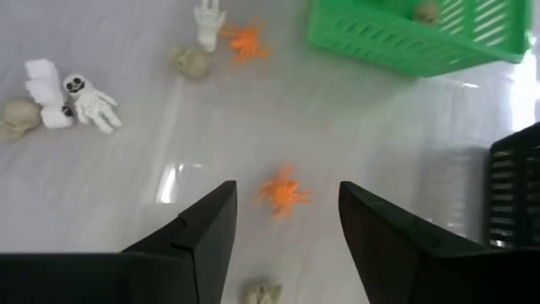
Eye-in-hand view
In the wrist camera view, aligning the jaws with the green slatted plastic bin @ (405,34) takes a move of 5.8 centimeters right and 6.2 centimeters up.
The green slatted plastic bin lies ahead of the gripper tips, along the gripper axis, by 5.1 centimeters.
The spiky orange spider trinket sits 5.3 centimeters from the gripper's fingertips.
